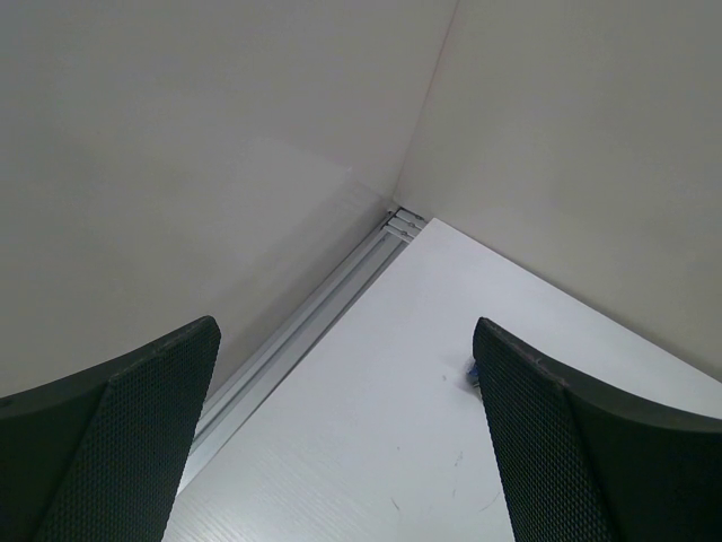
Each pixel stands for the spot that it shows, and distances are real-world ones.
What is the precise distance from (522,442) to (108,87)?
23.5 centimetres

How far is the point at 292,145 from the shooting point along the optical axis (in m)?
0.40

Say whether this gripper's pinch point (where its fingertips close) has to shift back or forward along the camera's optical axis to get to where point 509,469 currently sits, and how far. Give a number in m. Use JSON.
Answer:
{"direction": "back", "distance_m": 0.039}

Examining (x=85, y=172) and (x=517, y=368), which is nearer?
(x=517, y=368)

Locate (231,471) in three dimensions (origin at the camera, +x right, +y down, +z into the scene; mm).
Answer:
(-128, 194, 437)

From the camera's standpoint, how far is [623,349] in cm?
66.2

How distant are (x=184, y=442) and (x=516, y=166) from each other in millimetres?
622

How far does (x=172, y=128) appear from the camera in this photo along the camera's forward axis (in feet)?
0.86

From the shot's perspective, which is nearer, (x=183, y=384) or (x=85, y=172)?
(x=183, y=384)

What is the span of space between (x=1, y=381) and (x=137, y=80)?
0.18 metres

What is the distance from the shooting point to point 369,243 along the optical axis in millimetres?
728

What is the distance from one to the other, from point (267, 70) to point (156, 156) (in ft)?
0.34

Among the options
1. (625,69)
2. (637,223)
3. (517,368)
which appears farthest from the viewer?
(637,223)

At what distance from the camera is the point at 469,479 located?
482 mm

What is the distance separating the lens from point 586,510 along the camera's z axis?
73 mm

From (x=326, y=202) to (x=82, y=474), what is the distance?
1.551 ft

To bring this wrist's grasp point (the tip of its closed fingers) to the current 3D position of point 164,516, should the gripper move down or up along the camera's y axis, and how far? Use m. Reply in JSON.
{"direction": "down", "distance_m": 0.044}

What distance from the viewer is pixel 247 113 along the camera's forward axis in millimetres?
317

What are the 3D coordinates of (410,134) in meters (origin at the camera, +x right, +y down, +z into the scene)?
(0.075, -0.215, 0.678)

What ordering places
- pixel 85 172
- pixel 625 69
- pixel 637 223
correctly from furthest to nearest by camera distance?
pixel 637 223, pixel 625 69, pixel 85 172

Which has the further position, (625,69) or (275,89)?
(625,69)

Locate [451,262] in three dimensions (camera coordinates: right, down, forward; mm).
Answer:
(144, -20, 706)

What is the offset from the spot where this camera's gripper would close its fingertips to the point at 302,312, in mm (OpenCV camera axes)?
(-74, 34, 459)

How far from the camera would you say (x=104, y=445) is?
8.4 cm

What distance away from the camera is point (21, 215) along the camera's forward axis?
8.23 inches

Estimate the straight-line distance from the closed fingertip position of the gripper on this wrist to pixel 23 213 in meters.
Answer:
0.17

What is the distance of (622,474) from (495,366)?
6.0cm
